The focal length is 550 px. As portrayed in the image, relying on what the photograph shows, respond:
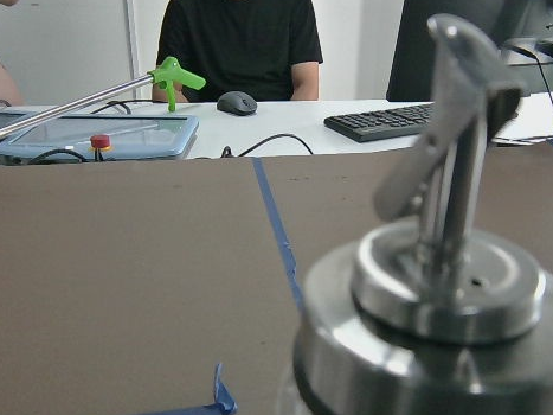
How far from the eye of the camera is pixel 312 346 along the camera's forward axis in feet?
0.467

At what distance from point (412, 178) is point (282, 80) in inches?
63.19

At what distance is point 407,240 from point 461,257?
0.048 feet

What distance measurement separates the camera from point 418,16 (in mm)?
728

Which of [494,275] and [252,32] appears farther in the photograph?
[252,32]

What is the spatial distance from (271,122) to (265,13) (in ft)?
2.058

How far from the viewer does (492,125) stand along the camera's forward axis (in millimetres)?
124

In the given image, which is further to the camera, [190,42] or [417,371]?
[190,42]

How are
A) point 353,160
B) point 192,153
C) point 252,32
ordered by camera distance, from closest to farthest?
point 353,160 < point 192,153 < point 252,32

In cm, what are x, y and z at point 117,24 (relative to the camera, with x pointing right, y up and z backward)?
(-68.1, 78.9, -241.9)

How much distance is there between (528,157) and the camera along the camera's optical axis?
2.241ft

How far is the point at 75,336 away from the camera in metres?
0.354

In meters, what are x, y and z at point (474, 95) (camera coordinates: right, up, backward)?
(0.044, 0.025, -0.120)

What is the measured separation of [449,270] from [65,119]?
1059mm

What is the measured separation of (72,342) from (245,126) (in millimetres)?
837

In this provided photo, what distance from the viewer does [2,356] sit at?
337 millimetres

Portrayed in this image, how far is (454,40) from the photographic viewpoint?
0.416 feet

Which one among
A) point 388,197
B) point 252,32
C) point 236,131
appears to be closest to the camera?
point 388,197

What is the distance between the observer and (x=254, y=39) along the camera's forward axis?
5.464 ft

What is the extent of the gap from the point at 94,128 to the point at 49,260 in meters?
0.634

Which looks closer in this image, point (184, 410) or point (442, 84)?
point (442, 84)

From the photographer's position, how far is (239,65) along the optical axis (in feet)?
5.483

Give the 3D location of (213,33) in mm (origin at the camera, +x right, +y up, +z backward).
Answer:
(-187, 522, -1667)
